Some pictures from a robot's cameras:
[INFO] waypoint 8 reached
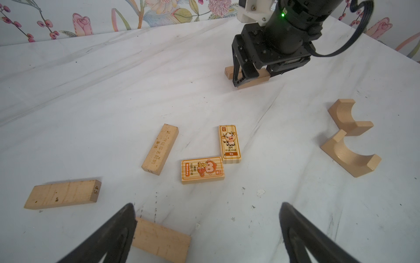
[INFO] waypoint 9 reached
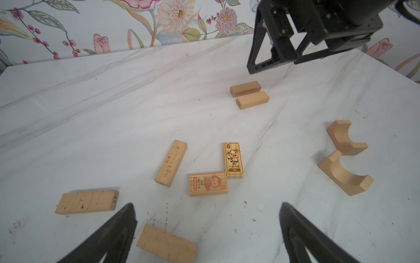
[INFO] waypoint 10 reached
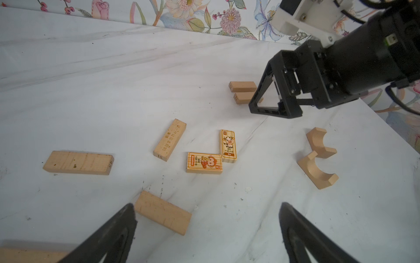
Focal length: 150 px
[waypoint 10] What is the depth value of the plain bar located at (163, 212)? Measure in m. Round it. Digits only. 0.20
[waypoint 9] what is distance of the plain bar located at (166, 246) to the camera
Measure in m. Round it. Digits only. 0.19
